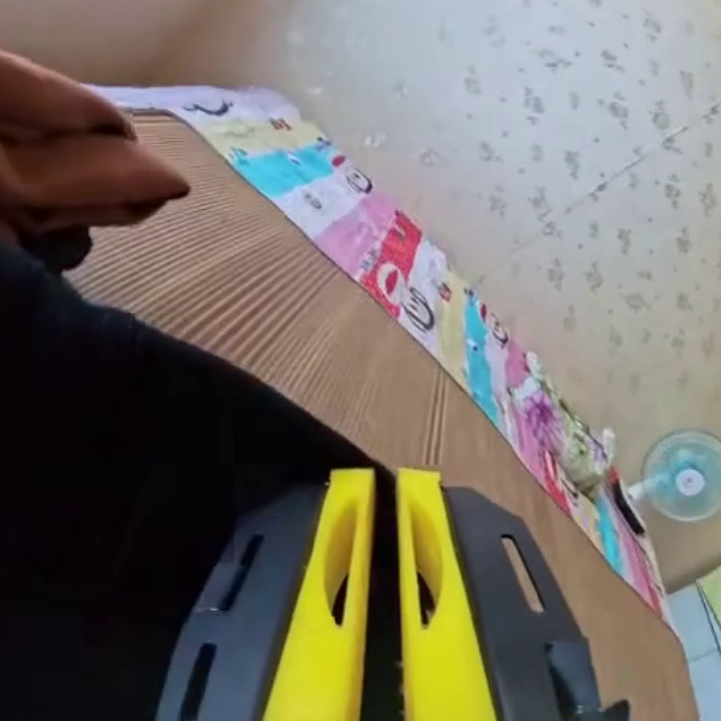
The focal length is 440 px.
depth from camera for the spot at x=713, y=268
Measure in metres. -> 1.20 metres
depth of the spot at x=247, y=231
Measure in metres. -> 0.64 metres
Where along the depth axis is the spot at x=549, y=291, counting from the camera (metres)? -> 1.39 metres
